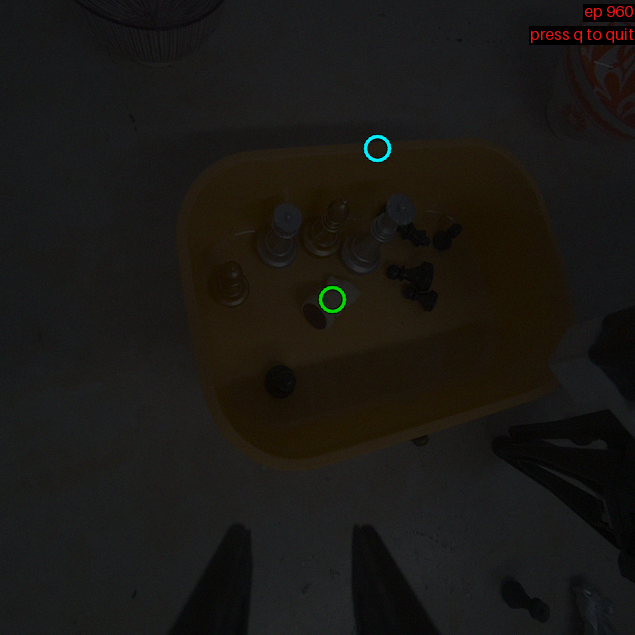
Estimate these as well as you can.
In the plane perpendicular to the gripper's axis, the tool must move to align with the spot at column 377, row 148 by 5.4cm right and 8.3cm up.
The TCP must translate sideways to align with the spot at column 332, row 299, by 3.0cm right.
